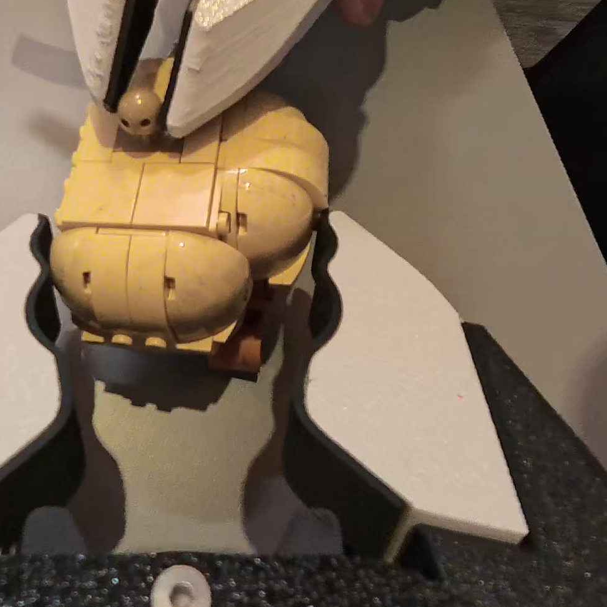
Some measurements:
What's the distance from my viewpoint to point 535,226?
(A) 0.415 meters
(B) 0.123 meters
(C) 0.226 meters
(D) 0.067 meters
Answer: C
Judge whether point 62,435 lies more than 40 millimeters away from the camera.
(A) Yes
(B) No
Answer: A
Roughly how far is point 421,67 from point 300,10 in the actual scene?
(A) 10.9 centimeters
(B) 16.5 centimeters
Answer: B
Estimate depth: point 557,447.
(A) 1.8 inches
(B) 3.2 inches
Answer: B
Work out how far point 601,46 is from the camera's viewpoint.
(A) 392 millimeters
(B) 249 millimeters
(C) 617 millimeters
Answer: B
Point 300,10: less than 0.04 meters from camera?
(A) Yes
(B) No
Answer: B
